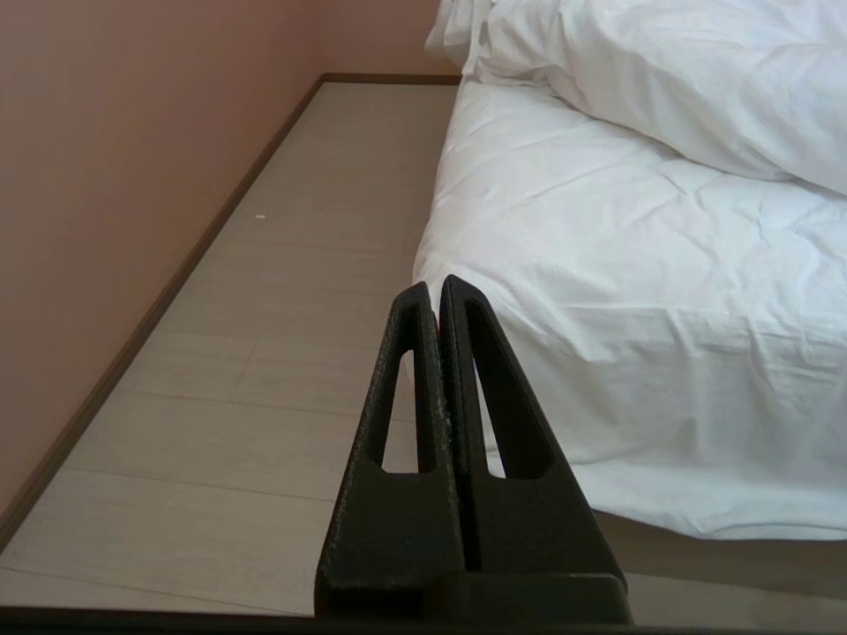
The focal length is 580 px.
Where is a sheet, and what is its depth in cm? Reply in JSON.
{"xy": [720, 301], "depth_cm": 54.0}
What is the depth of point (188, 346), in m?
1.333
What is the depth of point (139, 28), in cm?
126.3
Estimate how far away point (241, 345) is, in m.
1.337
